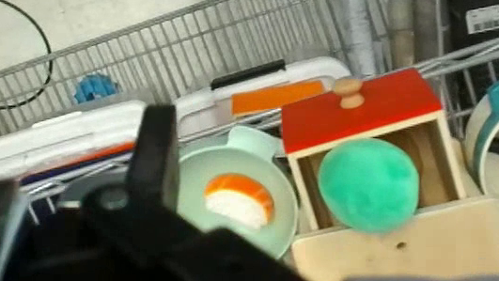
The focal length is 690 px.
nearer the camera? the slice or the green ball
the green ball
open gripper how much for the green ball? (in inches)
2.6 inches
Kindly provide the distance between the pale green pot at x=192, y=189 and the slice at x=239, y=200. (in inches)
1.6 inches
What is the depth value of the pale green pot? (in inches)
22.4 inches
